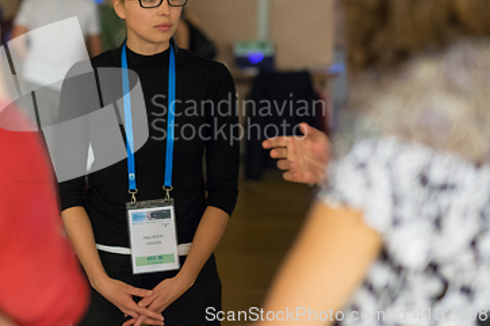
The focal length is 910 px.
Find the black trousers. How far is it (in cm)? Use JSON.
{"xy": [173, 311], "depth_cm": 180.2}
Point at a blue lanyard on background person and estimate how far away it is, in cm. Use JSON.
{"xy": [130, 126], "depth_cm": 181.9}
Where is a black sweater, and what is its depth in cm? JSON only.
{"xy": [152, 152], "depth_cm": 182.2}
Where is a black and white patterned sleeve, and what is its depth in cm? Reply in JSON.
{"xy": [378, 181], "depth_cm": 117.9}
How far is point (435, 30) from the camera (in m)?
1.171
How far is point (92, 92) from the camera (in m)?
1.851
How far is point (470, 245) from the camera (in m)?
1.178
